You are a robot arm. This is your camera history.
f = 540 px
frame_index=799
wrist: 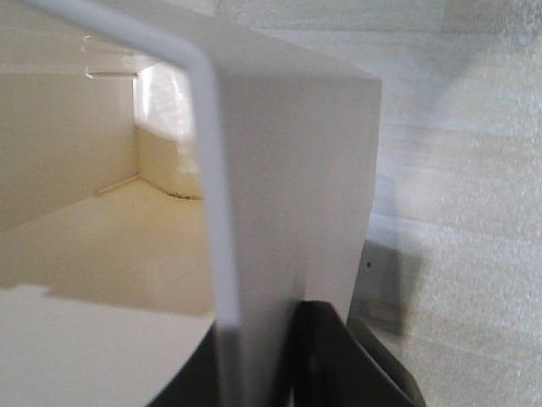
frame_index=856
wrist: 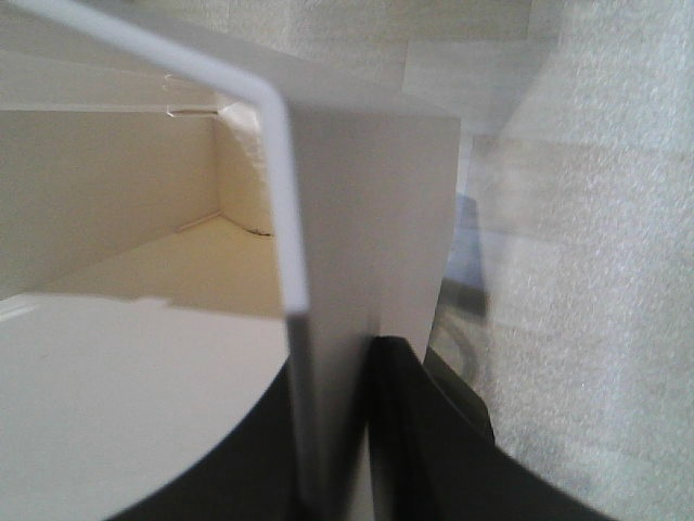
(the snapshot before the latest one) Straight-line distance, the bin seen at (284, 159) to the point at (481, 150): 65.3 cm.
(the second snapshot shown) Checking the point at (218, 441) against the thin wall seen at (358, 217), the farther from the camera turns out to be the point at (218, 441).
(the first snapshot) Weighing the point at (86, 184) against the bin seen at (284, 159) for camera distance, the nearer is the bin seen at (284, 159).
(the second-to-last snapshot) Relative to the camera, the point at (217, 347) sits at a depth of 9.3 cm.
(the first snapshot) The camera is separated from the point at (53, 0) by 8.6 cm.
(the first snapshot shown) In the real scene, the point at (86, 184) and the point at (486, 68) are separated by 50.6 cm, point to point.
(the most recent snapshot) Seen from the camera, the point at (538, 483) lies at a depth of 6.6 cm.
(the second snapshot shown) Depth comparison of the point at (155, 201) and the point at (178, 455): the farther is the point at (155, 201).
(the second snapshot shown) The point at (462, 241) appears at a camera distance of 77.5 cm.
